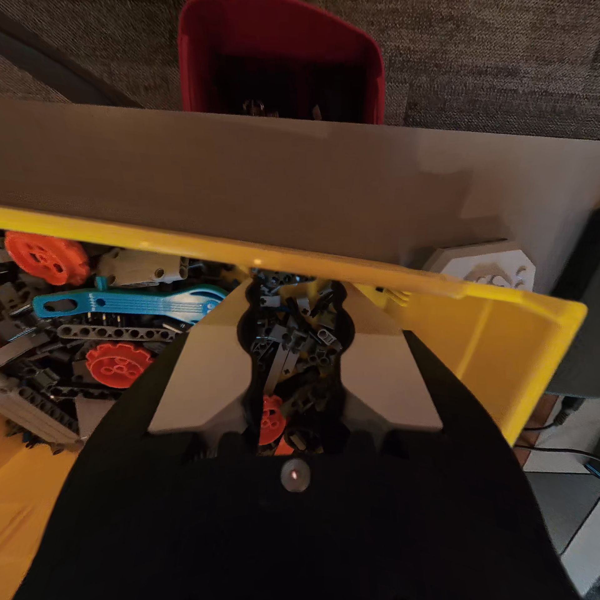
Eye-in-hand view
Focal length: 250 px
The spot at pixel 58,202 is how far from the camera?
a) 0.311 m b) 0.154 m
b) 0.154 m
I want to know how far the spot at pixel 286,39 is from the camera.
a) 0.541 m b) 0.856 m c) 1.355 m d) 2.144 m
a) 0.541 m
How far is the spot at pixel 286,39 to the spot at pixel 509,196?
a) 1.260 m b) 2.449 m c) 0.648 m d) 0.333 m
c) 0.648 m
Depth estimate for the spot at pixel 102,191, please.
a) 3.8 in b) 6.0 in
b) 6.0 in
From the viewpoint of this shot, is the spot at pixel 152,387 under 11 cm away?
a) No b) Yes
b) Yes
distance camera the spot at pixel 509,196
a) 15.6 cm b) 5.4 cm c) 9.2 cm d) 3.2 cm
a) 15.6 cm
